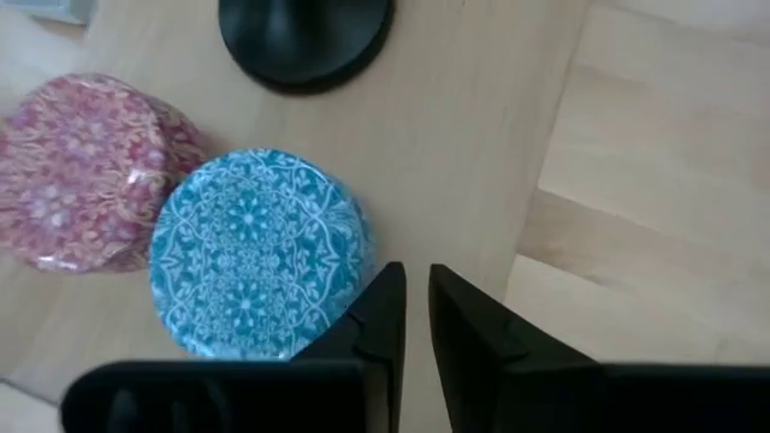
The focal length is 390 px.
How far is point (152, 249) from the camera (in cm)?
10.0
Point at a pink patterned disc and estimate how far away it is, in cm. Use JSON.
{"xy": [100, 144], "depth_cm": 10.5}
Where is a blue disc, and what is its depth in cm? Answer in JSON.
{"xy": [262, 247], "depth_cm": 9.4}
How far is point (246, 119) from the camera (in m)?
0.150
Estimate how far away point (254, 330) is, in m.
0.092
